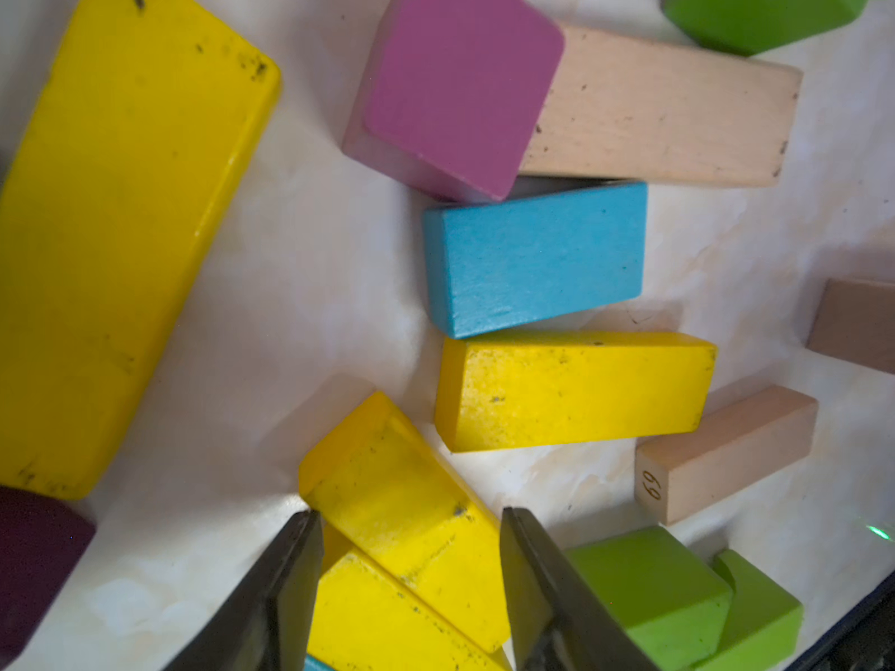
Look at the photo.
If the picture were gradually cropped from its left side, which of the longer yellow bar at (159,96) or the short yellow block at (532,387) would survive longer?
The short yellow block
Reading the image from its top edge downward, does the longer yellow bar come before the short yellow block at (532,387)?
Yes
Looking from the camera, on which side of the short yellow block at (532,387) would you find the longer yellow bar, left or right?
Left
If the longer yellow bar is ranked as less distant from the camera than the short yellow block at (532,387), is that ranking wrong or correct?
Correct
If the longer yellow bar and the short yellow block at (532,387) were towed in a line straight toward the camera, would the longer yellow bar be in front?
Yes
